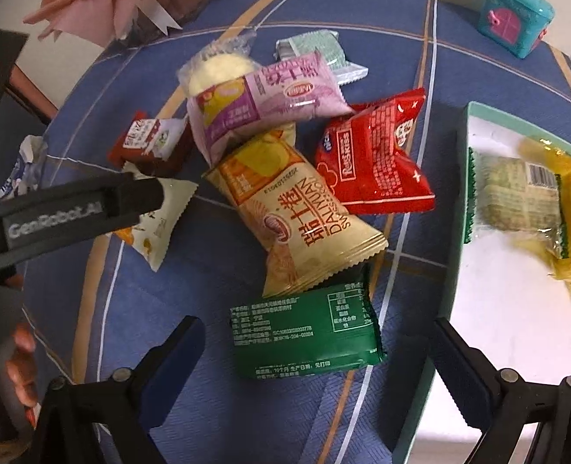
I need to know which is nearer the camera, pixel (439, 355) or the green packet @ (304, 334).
Pixel (439, 355)
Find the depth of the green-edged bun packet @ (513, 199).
10.7 cm
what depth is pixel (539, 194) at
9.9 cm
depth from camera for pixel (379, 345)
11.2 cm
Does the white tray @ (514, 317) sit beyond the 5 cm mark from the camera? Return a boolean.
True
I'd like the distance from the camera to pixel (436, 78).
17.1 cm
